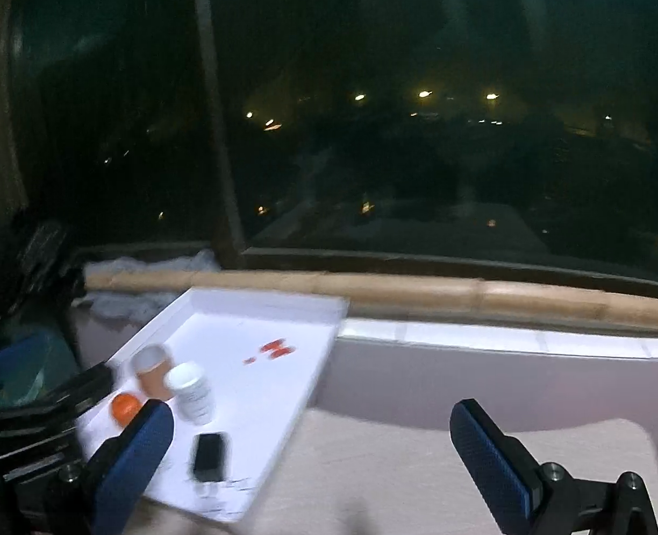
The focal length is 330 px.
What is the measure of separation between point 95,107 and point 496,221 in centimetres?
83.7

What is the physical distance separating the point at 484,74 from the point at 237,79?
1.166ft

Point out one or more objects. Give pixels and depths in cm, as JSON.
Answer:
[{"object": "orange", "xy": [124, 406], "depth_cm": 27.3}]

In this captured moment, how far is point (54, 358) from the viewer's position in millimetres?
569

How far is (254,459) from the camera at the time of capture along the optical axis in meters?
0.25

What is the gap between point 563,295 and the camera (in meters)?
0.35

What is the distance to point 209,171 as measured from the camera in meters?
0.50

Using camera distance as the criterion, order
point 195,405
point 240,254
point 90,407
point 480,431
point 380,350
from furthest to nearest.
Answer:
point 240,254
point 380,350
point 195,405
point 90,407
point 480,431

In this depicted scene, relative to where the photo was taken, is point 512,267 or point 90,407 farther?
point 512,267

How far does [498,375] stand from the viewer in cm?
37.0

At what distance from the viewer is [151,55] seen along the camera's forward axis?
47.7 cm

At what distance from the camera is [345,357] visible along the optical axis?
1.392 feet

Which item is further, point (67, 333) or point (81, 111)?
point (67, 333)

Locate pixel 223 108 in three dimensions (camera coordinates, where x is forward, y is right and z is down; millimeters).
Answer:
(458, -159, -254)

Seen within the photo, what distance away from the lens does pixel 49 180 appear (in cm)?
69.2

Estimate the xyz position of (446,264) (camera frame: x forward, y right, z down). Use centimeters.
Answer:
(44.9, 16.6, -0.7)

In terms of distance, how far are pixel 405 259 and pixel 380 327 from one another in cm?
10.8

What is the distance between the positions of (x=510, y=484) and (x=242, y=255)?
0.53m
